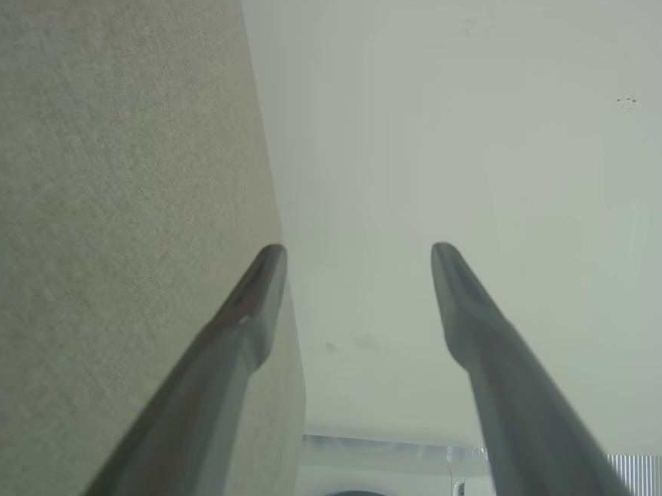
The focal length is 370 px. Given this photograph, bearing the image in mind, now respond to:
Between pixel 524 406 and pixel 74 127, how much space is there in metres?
0.180

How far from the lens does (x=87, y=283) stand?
16.8cm

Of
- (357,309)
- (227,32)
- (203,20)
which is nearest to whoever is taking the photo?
(203,20)

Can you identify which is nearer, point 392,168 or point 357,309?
point 392,168

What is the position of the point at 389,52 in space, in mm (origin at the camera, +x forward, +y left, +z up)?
(520, -83, 285)

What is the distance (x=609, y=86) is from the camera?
497 mm

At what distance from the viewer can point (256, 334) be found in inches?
3.32

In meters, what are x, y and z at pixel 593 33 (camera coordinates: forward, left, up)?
(0.460, -0.365, 0.301)

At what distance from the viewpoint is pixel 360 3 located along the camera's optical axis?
19.15 inches

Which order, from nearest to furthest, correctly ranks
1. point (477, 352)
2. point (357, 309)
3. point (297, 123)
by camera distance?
point (477, 352) < point (297, 123) < point (357, 309)

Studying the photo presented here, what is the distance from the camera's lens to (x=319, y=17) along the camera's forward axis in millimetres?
506

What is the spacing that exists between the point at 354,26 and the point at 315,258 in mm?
449

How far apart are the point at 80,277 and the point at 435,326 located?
32.54 inches

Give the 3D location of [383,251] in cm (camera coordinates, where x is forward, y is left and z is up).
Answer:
(76.0, -10.7, -0.7)

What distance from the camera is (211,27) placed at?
252 mm

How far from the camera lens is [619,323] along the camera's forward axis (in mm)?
802

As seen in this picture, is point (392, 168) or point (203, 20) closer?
point (203, 20)

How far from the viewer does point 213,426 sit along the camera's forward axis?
0.215ft

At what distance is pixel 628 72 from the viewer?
48.1 centimetres

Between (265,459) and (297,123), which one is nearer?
(265,459)

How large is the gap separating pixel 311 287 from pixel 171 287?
2.084ft

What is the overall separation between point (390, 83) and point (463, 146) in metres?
0.161

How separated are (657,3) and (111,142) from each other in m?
0.654
